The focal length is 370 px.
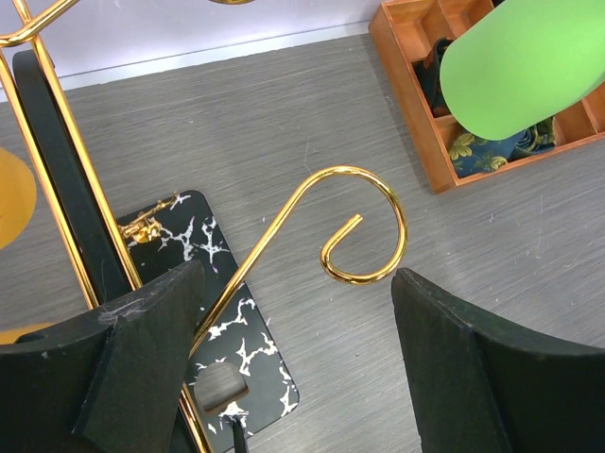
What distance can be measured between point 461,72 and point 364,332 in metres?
0.302

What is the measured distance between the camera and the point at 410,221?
1.584 ft

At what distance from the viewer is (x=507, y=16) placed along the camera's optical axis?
21.8 centimetres

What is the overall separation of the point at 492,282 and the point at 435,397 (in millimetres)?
450

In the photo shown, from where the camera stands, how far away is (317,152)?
1.544ft

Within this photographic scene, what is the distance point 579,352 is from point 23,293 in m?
0.452

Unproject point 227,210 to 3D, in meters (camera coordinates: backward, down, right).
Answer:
(-0.431, -0.020, -0.088)

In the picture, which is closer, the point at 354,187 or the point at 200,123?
the point at 200,123

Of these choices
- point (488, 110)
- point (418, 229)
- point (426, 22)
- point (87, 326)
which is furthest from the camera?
point (426, 22)

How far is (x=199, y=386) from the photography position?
1.227 ft

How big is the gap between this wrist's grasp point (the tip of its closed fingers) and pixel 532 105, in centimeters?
19.1

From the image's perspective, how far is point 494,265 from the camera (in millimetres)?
500

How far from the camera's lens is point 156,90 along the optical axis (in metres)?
0.438

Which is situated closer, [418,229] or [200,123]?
[200,123]

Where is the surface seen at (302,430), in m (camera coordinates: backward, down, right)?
(-0.405, 0.224, 0.000)

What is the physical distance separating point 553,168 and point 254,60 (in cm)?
46.6

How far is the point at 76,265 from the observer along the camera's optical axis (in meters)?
0.138

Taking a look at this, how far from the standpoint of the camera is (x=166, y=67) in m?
0.448

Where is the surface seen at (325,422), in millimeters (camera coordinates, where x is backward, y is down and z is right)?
(-412, 218, 26)

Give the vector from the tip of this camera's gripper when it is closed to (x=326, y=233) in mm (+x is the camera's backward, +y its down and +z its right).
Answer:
(-304, -10, 31)

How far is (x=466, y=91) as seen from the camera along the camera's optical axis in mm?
253

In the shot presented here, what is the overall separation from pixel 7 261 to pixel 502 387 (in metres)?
0.453

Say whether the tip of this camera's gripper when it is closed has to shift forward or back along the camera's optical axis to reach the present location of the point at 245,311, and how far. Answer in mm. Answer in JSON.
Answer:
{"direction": "forward", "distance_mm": 247}

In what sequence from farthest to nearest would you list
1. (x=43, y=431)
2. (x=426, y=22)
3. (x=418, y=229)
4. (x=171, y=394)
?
(x=426, y=22) > (x=418, y=229) > (x=171, y=394) > (x=43, y=431)

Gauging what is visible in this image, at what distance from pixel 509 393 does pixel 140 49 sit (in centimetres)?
49.4

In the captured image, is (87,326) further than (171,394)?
No

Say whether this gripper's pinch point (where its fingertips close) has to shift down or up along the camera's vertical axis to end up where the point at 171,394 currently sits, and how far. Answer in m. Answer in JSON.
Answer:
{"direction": "down", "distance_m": 0.034}
